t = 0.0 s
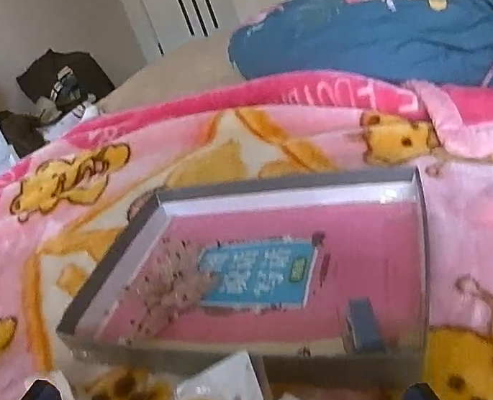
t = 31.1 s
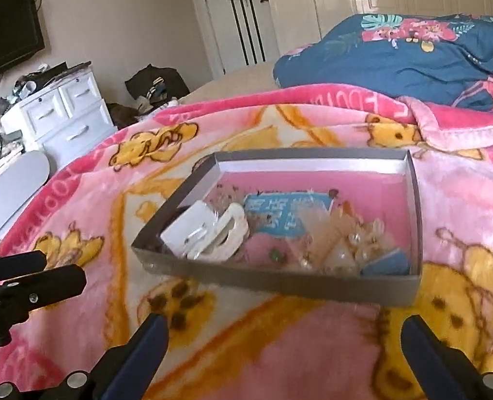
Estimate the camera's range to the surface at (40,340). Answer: about 26.6 centimetres
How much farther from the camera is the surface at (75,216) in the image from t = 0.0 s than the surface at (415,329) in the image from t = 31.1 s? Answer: 52.1 centimetres
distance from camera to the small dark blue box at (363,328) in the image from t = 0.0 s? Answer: about 27.7 centimetres
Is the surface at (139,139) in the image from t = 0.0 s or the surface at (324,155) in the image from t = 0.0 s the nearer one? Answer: the surface at (324,155) in the image from t = 0.0 s
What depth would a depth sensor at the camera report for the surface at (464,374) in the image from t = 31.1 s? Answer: about 5.6 centimetres
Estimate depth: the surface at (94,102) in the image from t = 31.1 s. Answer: about 150.4 centimetres
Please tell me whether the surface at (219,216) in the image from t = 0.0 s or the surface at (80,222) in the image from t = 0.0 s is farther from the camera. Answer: the surface at (80,222) in the image from t = 0.0 s
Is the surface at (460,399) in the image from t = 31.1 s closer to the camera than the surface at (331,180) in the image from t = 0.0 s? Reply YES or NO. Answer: YES
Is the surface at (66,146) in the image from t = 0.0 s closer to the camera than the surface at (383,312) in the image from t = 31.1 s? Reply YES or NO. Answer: NO
